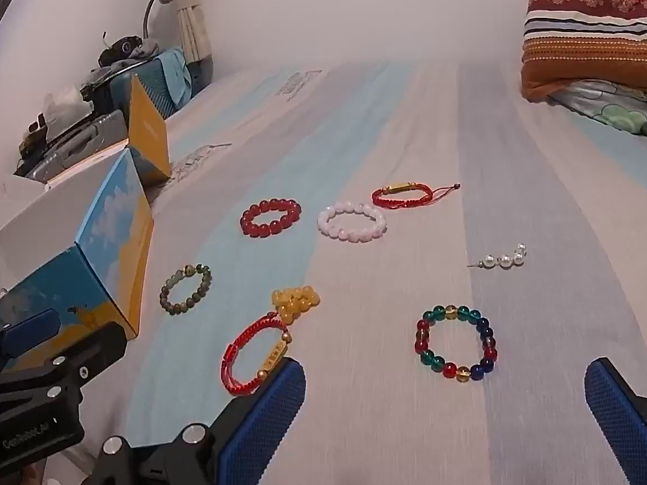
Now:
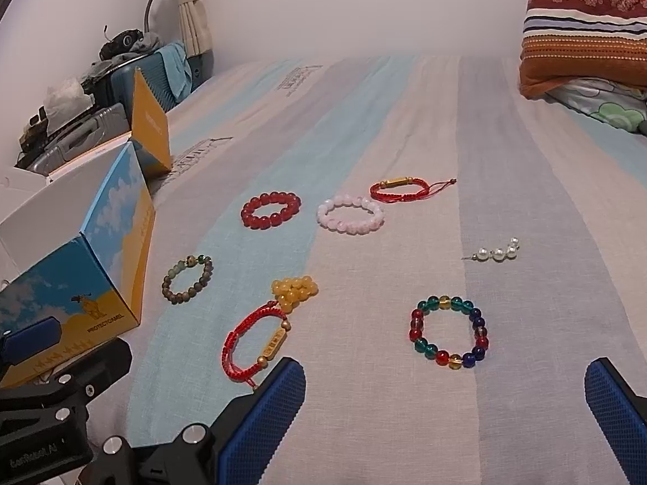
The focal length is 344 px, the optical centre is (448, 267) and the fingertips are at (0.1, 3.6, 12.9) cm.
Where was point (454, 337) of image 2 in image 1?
[461, 348]
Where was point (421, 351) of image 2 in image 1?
[427, 363]
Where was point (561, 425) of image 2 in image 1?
[571, 446]
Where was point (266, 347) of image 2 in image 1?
[267, 360]
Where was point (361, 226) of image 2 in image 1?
[363, 234]
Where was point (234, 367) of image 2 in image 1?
[234, 381]
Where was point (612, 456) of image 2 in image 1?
[616, 464]
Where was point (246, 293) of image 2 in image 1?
[245, 304]
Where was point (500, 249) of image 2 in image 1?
[506, 256]
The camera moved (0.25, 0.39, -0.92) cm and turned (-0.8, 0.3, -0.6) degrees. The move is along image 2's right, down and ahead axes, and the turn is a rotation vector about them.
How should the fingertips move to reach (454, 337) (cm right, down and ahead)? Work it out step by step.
In image 1: (461, 348)
Lens distortion: small
With the camera's turn undone = (461, 348) rotated by (0.8, -0.3, 0.6) degrees = (458, 343)
Shift in y = 343 - 337 = 6 px, too small to triangulate
Depth ≈ 25.7 cm
Right of the camera = (x - centre x) · depth / focal length = (454 - 448) · 25.7 / 344 = 0.4 cm
Down from the camera = (y - centre y) · depth / focal length = (337 - 267) · 25.7 / 344 = 5.2 cm
From the fingertips = (right, down, depth) - fingertips = (0.4, 5.2, 25.7) - (0.1, 3.6, 12.9) = (0.3, 1.6, 12.8) cm
Would the fingertips close on that exact spot? no
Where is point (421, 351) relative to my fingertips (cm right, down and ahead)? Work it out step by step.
In image 1: (427, 363)
Lens distortion: small
With the camera's turn undone = (427, 363) rotated by (0.8, -0.3, 0.6) degrees = (424, 358)
Shift in y = 358 - 351 = 7 px, too small to triangulate
Depth ≈ 24.5 cm
Right of the camera = (x - centre x) · depth / focal length = (421 - 448) · 24.5 / 344 = -1.9 cm
Down from the camera = (y - centre y) · depth / focal length = (351 - 267) · 24.5 / 344 = 6.0 cm
From the fingertips = (right, down, depth) - fingertips = (-1.9, 6.0, 24.5) - (0.1, 3.6, 12.9) = (-2.0, 2.4, 11.6) cm
Would the fingertips close on that exact spot? no
